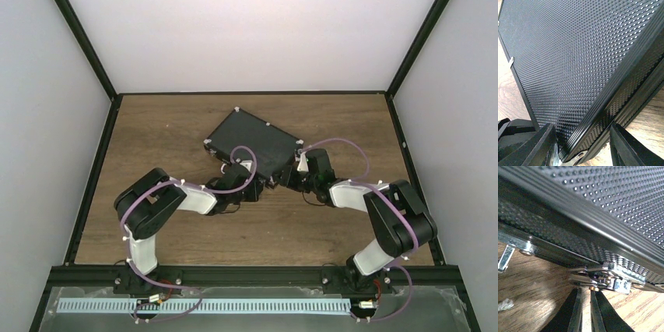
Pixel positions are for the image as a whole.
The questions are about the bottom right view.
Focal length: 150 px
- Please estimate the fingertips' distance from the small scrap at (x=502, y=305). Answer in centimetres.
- 4.8 cm
